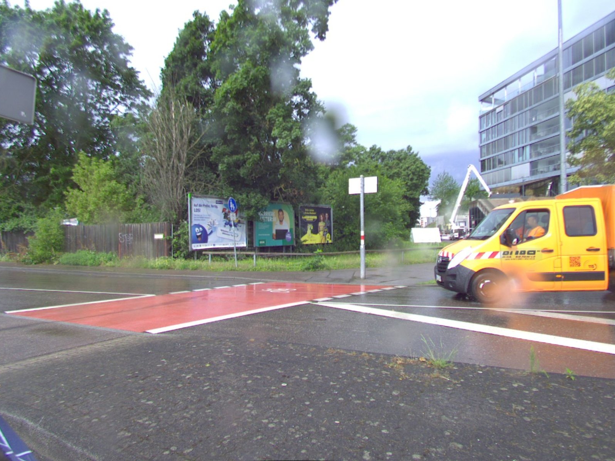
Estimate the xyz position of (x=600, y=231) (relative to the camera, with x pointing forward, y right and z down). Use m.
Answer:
(8.07, 6.03, 0.02)

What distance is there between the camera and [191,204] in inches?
712

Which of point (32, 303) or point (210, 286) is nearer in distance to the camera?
point (32, 303)

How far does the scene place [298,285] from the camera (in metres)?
11.7

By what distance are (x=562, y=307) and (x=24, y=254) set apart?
2619 centimetres

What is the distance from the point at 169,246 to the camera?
58.5ft

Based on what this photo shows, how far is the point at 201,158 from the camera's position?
71.8ft

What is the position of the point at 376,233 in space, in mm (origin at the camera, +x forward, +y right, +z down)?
(26479, 4710, 221)

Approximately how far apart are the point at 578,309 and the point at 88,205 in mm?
23194

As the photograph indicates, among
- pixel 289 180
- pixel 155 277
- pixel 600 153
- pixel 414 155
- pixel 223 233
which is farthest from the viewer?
pixel 414 155

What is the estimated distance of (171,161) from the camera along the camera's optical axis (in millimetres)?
17991

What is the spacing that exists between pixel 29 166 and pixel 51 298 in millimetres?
31319

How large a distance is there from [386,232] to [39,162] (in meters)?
30.8

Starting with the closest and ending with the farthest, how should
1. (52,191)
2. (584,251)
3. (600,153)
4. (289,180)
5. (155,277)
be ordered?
(584,251) → (155,277) → (600,153) → (289,180) → (52,191)

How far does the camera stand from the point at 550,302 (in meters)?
8.18

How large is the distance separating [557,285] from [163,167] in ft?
57.2

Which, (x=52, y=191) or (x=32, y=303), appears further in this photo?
(x=52, y=191)

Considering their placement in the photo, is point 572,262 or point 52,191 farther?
point 52,191

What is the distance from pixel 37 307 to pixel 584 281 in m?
11.3

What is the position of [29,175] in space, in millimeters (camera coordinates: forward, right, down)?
(33179, -24630, -4756)

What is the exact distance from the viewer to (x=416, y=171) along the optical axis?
65.0 metres

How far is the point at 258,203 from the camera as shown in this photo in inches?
784

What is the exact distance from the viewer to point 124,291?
18.7 metres
